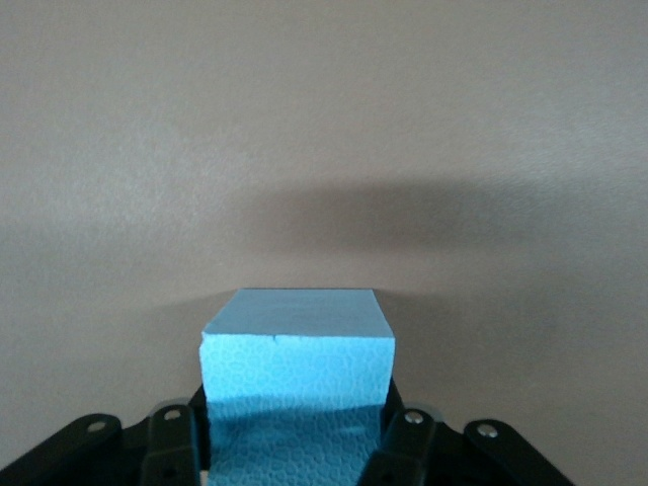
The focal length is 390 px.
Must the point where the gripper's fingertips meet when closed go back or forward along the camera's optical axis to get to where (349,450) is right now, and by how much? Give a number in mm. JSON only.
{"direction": "back", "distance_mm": 40}

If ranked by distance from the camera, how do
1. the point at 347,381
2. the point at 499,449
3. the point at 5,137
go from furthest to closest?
the point at 5,137 > the point at 347,381 > the point at 499,449

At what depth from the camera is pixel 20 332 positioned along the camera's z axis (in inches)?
6.83

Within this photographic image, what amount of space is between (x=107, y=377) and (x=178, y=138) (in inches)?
4.42

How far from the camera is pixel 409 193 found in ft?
0.565

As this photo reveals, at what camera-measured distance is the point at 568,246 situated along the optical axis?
177 millimetres

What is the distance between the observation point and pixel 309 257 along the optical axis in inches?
6.85

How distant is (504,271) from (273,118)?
0.123m

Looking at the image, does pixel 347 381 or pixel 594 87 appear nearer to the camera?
pixel 347 381

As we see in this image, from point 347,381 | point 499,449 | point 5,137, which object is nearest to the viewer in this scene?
point 499,449

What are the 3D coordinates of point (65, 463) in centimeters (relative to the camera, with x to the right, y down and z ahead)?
(-6.2, 5.1, 9.2)

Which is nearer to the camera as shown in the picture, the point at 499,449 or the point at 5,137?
the point at 499,449

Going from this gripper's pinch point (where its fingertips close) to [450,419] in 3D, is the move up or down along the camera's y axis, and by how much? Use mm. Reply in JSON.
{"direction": "down", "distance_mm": 19}

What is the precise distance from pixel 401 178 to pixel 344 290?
55 mm

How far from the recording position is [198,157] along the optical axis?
16.8cm

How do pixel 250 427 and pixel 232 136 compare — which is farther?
pixel 232 136

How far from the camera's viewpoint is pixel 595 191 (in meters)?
0.175

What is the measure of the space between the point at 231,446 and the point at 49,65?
0.166 meters

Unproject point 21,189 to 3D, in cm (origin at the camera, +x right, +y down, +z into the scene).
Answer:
(-13.1, -2.5, 16.7)

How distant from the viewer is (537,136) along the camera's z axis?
0.171 meters

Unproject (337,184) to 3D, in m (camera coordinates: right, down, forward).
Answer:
(0.005, -0.027, 0.171)

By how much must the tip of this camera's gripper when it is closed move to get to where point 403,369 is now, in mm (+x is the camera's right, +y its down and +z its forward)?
(46, -6, 17)

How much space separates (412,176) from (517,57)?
0.222ft

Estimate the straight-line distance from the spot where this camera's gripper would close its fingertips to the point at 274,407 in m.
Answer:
0.046

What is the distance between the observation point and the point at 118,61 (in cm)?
16.2

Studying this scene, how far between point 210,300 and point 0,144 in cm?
10.9

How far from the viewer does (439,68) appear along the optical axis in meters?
0.166
